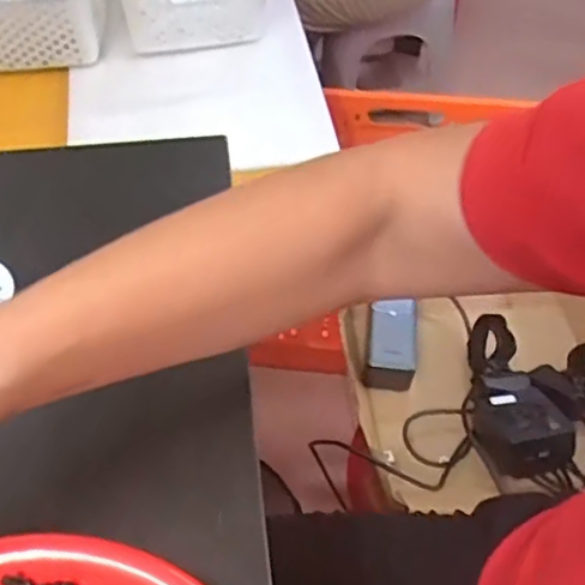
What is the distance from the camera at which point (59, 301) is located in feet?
0.857

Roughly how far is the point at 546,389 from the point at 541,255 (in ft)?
1.889

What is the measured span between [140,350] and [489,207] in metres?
0.147

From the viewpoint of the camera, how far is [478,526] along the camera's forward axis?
20.95 inches

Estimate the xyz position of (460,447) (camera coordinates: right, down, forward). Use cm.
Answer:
(17.4, 16.1, 75.8)

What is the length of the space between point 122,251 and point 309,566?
337 mm

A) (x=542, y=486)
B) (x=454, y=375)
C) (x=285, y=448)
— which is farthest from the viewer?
(x=285, y=448)

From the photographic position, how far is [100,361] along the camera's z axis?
0.907ft

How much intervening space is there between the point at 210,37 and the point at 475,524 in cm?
69.9

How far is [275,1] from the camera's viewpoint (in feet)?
3.013

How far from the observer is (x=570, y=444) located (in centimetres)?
72.9

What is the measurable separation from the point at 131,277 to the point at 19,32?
29.10 inches

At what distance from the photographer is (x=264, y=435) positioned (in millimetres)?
1121

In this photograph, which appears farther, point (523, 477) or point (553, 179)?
point (523, 477)

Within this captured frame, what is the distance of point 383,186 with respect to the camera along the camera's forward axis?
0.998 feet

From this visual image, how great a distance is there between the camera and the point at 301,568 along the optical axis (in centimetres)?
52.7

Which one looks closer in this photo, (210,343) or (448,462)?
(210,343)

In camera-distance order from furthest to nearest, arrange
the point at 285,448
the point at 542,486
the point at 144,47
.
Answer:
the point at 285,448
the point at 144,47
the point at 542,486

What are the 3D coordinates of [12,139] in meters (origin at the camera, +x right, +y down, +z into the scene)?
(-0.295, -0.161, 0.732)

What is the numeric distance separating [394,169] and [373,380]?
53.4 cm

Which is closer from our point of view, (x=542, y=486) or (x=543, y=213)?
(x=543, y=213)

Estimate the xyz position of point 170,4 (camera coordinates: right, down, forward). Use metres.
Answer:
(-0.155, -0.367, 0.900)

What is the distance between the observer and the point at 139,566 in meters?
0.298
